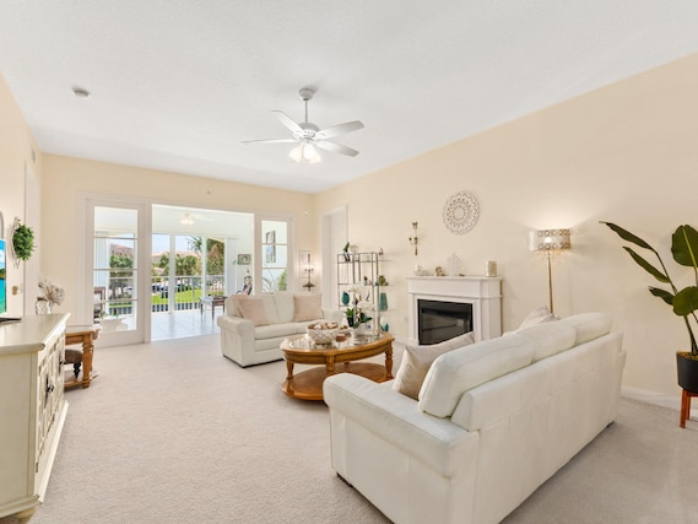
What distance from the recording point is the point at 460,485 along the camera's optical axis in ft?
4.35

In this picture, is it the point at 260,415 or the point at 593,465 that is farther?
the point at 260,415

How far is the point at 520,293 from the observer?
4.01 meters

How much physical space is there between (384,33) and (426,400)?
8.32 feet

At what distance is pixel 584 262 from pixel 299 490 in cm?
338

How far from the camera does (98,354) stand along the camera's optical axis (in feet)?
16.3

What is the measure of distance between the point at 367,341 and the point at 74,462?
2401mm

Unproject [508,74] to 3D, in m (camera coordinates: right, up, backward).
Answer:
(1.45, 1.71, -3.05)

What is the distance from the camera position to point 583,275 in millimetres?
3460

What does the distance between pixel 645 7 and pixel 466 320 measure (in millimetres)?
3295

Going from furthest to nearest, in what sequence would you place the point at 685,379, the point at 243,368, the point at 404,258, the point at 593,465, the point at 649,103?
the point at 404,258
the point at 243,368
the point at 649,103
the point at 685,379
the point at 593,465

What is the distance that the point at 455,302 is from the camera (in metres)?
4.48

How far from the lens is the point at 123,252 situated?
5.58m

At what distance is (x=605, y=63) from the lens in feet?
9.59

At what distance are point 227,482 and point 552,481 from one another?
1905 millimetres

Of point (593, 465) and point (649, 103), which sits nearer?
point (593, 465)

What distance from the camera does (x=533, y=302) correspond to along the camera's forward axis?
3.89 metres

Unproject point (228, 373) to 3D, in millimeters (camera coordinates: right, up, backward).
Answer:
(-1428, -1329, -4032)

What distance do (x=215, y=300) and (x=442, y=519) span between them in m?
7.82

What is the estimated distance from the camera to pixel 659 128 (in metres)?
2.99

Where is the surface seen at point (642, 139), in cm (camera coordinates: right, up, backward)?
(272, 114, -308)

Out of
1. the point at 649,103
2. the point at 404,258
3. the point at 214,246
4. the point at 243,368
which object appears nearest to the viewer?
the point at 649,103

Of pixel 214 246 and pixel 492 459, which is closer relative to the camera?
pixel 492 459
